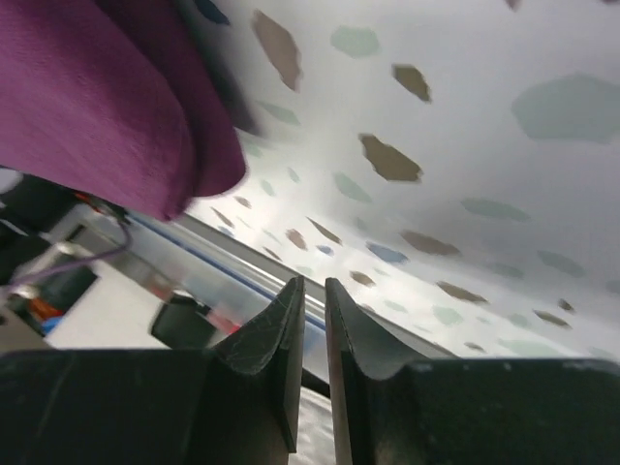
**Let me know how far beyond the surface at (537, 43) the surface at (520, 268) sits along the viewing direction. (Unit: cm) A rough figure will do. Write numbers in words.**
five centimetres

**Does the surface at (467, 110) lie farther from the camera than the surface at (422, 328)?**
no

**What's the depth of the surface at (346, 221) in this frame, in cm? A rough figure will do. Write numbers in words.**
fifteen centimetres

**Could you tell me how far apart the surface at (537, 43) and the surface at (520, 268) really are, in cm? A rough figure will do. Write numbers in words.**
seven centimetres

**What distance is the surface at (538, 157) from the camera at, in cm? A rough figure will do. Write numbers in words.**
eight centimetres

